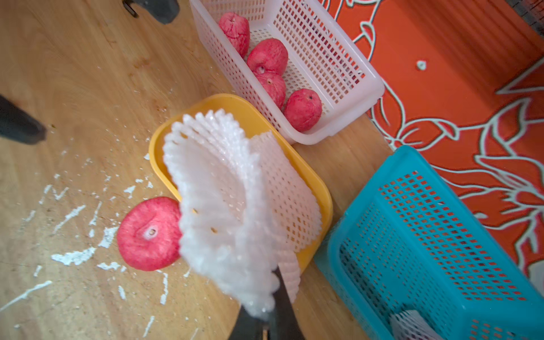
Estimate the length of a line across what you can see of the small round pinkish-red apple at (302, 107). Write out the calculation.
Actual size ≈ 6.6 cm
Endpoints: (290, 95), (317, 122)
Size in pixels = √((317 − 290)² + (122 − 95)²) = 38 px
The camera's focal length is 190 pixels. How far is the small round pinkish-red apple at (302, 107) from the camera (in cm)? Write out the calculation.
Distance = focal length × actual size ÷ size in pixels = 190 × 6.6 ÷ 38 = 33.0 cm
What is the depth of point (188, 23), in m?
0.408
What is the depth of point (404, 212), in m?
0.372
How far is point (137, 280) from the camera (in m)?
0.228
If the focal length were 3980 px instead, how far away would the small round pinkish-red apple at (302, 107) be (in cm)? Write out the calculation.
Distance = focal length × actual size ÷ size in pixels = 3980 × 6.6 ÷ 38 = 691.3 cm
